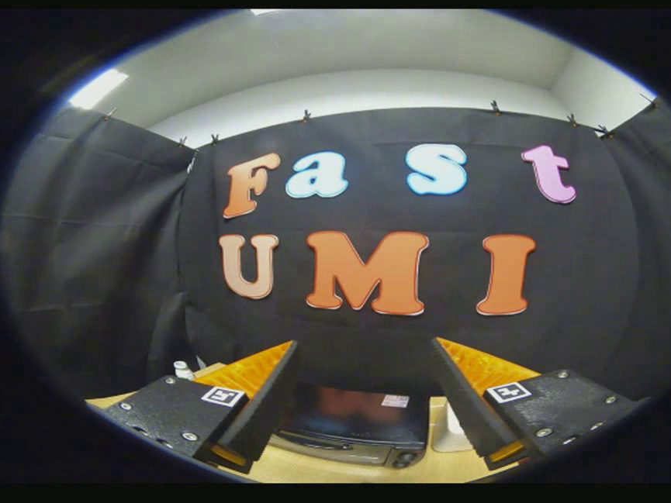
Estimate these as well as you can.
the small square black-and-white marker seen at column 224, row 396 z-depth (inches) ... 2.9
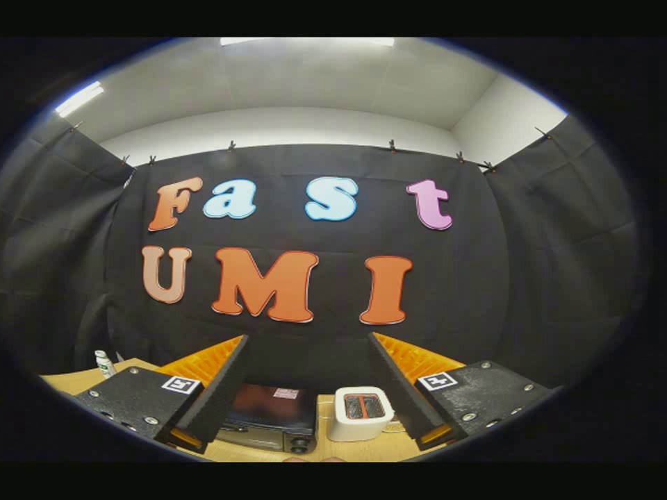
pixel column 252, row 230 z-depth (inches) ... 32.8
